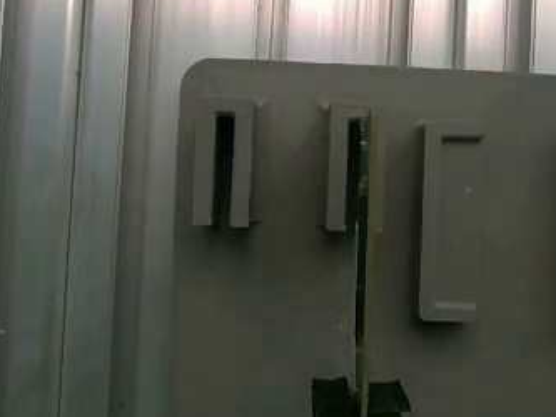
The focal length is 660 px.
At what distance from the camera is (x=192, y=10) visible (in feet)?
0.68

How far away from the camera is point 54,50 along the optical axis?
8.25 inches

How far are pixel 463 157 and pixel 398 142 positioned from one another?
2.0 cm

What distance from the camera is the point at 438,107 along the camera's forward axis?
0.655ft

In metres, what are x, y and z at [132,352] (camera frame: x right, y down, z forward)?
(-0.045, 0.045, 0.213)

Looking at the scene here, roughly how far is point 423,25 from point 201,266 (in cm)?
10.3

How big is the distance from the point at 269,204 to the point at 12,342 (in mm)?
91

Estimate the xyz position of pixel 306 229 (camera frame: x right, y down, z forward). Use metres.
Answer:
(0.009, 0.006, 0.203)

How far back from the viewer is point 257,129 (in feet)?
0.63

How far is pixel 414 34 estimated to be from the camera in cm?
20.7

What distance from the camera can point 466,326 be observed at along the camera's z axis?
0.668 ft

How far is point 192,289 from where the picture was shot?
8.09 inches

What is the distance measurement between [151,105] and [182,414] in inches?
3.77

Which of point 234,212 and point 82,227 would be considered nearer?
point 234,212

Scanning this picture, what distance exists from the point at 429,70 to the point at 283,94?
4.6cm

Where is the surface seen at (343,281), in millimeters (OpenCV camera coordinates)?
(20, 22, 203)

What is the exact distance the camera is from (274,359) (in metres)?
0.21

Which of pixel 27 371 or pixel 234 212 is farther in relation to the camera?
pixel 27 371

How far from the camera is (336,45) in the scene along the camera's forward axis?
0.21m

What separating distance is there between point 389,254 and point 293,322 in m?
0.04

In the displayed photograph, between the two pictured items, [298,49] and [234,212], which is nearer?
[234,212]
